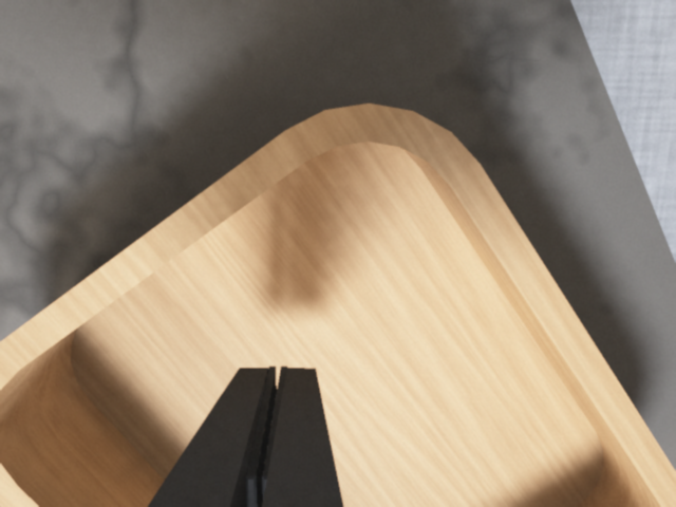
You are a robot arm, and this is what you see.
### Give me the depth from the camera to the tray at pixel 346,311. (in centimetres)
14 centimetres

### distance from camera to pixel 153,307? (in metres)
0.14 metres

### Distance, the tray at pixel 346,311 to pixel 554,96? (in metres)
0.08 metres

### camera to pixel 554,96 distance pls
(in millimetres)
134 millimetres

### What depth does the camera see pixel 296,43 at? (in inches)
5 inches

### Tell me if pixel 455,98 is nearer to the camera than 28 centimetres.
yep

